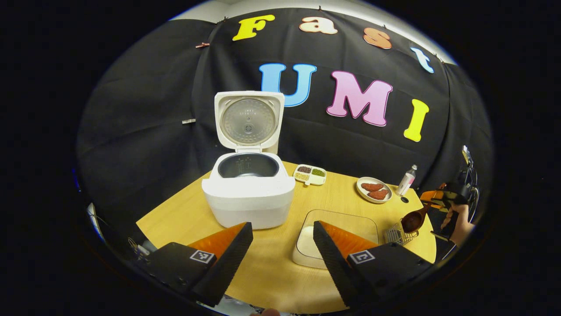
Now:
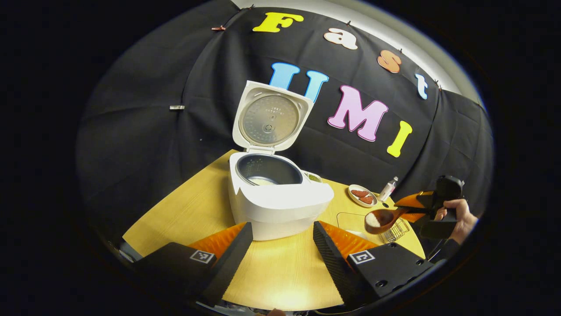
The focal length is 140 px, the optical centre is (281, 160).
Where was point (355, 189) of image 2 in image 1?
[366, 182]
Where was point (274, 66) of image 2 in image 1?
[261, 68]
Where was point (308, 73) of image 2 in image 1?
[295, 67]
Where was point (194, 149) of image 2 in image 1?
[211, 155]
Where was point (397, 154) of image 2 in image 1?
[417, 138]
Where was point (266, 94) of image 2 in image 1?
[235, 100]
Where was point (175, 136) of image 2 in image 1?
[192, 145]
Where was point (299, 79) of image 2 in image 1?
[287, 75]
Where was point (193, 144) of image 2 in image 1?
[209, 150]
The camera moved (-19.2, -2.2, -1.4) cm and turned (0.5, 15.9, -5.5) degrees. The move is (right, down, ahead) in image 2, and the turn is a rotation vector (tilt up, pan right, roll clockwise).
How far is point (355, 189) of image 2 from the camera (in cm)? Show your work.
In image 1: (366, 182)
Lens distortion: too large to triangulate
Depth ≈ 74.7 cm
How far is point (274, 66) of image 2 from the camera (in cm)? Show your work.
In image 1: (261, 68)
Lens distortion: too large to triangulate
Depth ≈ 62.7 cm
